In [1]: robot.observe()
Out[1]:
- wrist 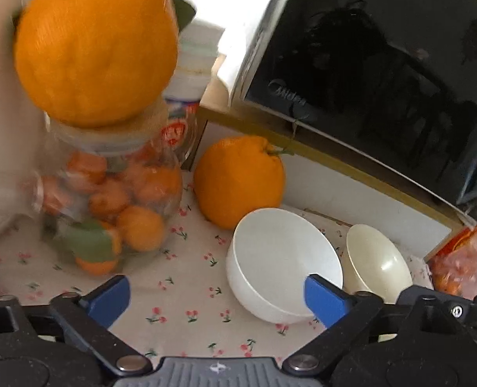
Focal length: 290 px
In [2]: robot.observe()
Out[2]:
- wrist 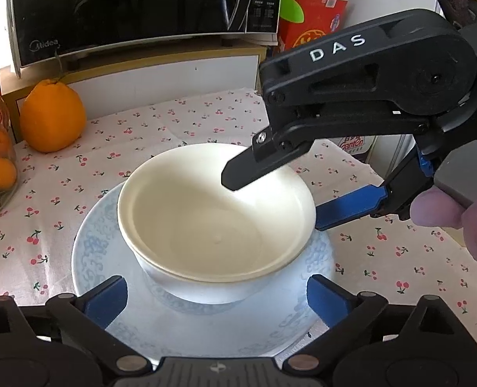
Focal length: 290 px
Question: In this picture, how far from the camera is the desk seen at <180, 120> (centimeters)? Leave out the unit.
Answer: 40.0

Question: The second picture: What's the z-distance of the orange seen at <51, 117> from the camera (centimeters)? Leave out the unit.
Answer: 28.0

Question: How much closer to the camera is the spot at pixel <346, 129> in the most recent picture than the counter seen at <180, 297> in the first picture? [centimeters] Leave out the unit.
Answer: 10.7

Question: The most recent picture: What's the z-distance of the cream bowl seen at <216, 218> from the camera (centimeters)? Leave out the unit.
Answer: 19.2

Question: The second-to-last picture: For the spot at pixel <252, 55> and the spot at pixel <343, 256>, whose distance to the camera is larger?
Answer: spot at pixel <343, 256>

